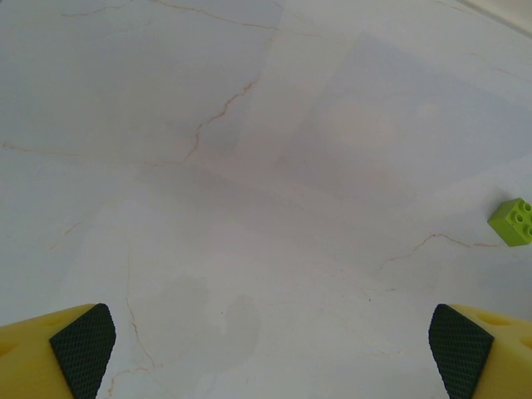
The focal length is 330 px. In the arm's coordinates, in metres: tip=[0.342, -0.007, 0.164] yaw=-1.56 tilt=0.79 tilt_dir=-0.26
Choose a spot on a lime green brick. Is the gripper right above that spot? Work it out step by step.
Lime green brick: at (510, 220)
Spot straight below the gripper: (218, 310)
Gap right in the picture ≈ 0.256 m
Gap up in the picture ≈ 0.073 m
Picture right, in the arm's axes = (cos(yaw), sin(yaw)) = (cos(-1.56), sin(-1.56)) = (0.011, -1.000)
Picture up, in the arm's axes = (-sin(yaw), cos(yaw)) = (1.000, 0.011)
Move = gap right · picture right + gap up · picture up = 0.256 · (0.011, -1.000) + 0.073 · (1.000, 0.011) = (0.076, -0.255) m
Target = tip + move = (0.342, -0.007) + (0.076, -0.255) = (0.418, -0.262) m
Distance to move = √(0.076² + (-0.255)²) = 0.266 m
Lined up (within 0.02 m)? 0.266 ≥ 0.02, so no
